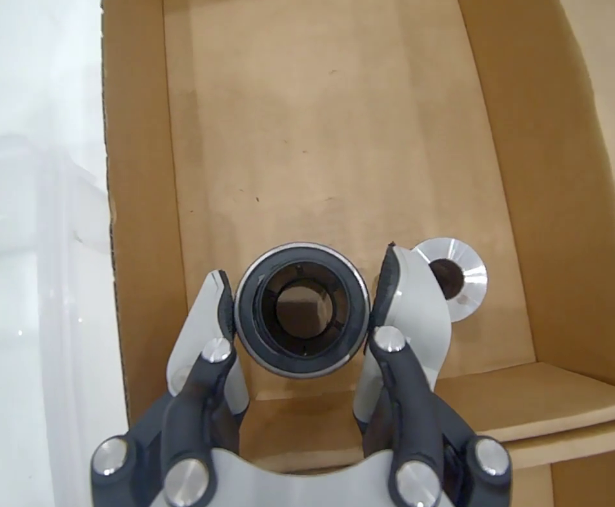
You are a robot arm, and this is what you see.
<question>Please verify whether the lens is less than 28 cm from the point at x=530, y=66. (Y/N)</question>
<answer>Y</answer>
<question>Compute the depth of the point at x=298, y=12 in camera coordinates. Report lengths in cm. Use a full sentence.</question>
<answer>The camera is separated from the point at x=298, y=12 by 21.2 cm.</answer>
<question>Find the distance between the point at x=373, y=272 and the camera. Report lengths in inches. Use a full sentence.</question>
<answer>The camera is separated from the point at x=373, y=272 by 7.3 in.</answer>
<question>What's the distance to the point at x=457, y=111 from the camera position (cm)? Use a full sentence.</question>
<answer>The camera sees the point at x=457, y=111 at a depth of 19.6 cm.</answer>
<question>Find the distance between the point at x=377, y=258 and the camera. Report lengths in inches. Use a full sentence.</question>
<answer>The range from the camera to the point at x=377, y=258 is 7.3 in.</answer>
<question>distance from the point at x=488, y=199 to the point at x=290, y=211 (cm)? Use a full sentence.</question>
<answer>The estimated distance from the point at x=290, y=211 to the point at x=488, y=199 is 12.4 cm.</answer>
